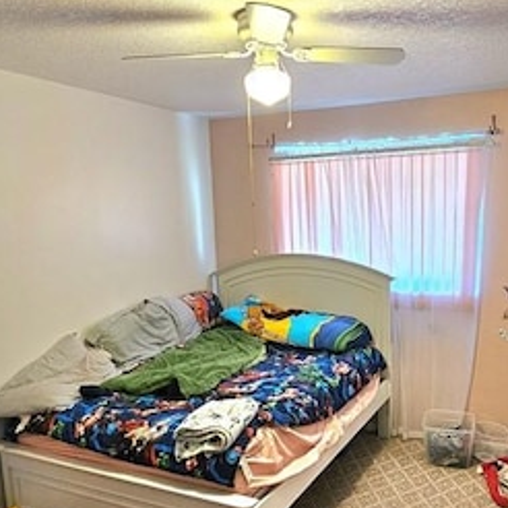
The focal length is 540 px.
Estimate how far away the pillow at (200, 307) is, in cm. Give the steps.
Edges: (190, 291), (213, 324)
Actual span ≈ 28.7 cm
Span in the image = √((213 − 190)² + (324 − 291)²) = 40 px
Depth = focal length × actual span ÷ span in the image = 540 × 28.7 ÷ 40 = 387.4 cm
